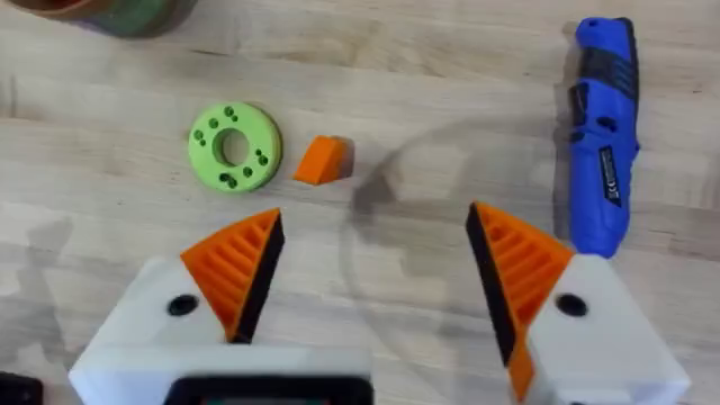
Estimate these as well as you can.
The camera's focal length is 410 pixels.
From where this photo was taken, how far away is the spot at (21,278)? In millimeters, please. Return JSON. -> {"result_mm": 458}
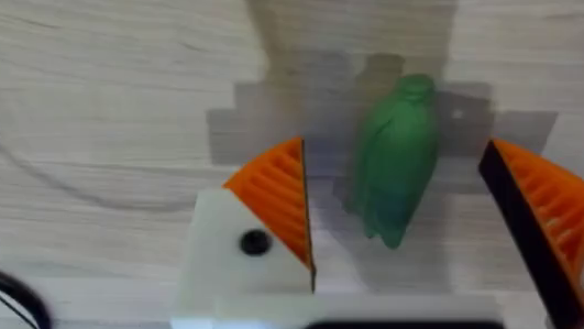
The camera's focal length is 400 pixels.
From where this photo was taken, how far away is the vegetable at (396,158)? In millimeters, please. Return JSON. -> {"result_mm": 167}
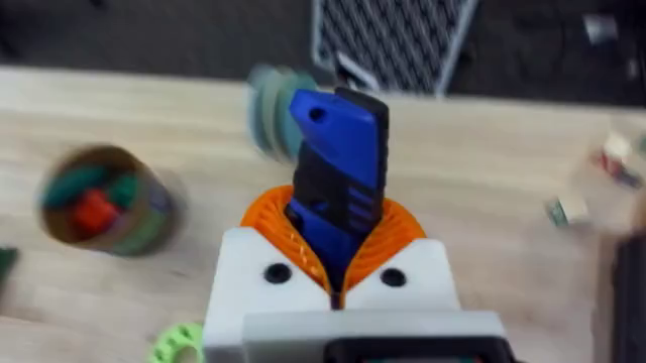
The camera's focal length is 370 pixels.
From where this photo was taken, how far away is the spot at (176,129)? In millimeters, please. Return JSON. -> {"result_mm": 604}
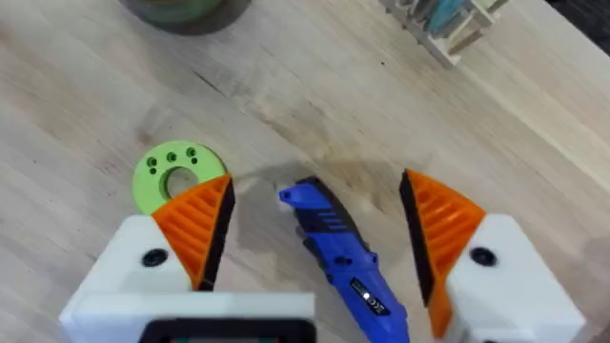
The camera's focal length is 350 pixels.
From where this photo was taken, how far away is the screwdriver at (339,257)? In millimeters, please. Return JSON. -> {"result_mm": 345}
